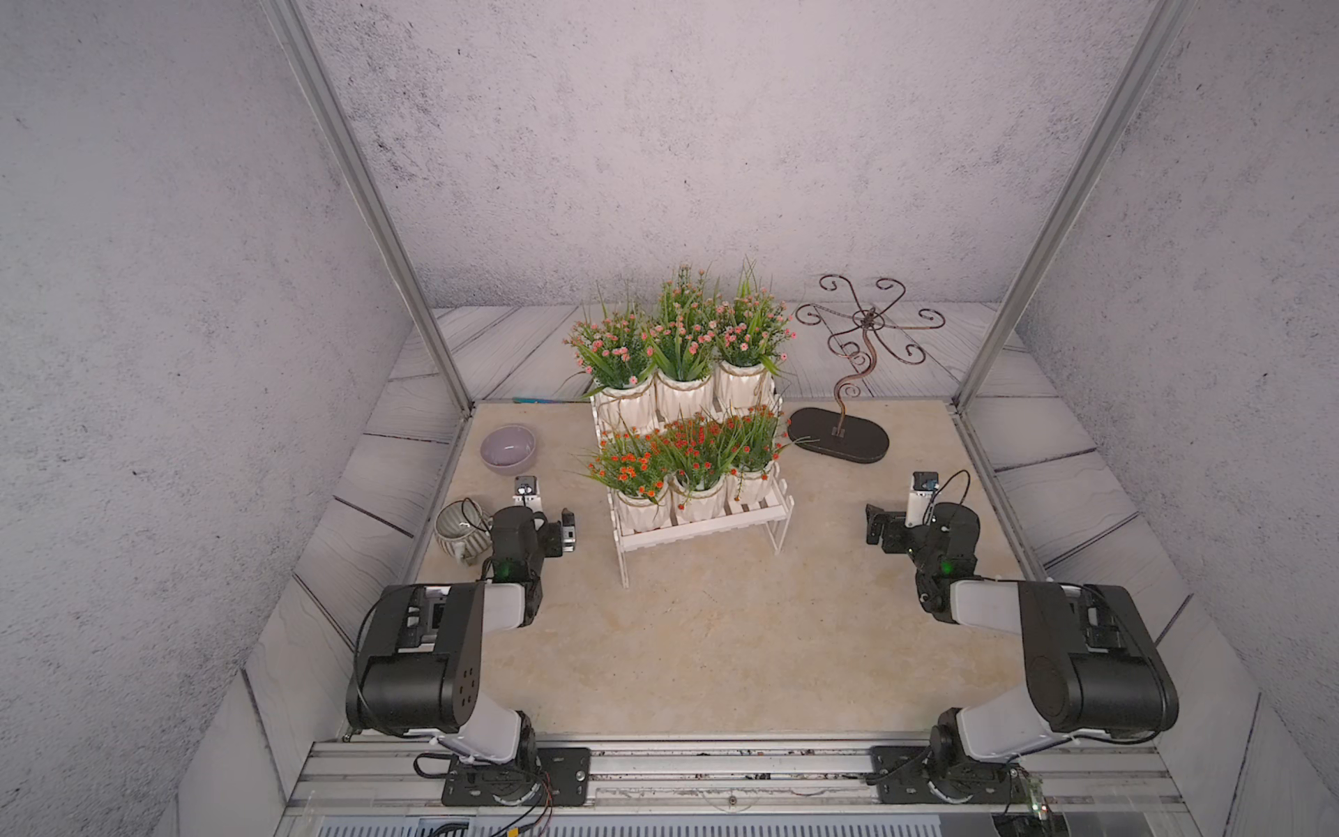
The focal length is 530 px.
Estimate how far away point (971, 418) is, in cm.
126.0
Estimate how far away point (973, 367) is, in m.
1.18
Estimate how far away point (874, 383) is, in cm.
124.5
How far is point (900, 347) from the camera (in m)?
0.86
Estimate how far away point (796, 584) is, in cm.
94.0
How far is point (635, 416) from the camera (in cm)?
78.5
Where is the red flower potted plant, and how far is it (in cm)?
(751, 473), 83.2 cm
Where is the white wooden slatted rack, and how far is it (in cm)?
(770, 515), 88.0 cm
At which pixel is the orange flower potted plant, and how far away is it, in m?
(634, 464), 0.758 m
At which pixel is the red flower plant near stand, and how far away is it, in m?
(695, 453), 0.766 m
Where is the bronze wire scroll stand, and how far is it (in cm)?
(825, 433), 114.1 cm
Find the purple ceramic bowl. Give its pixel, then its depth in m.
(508, 450), 1.116 m
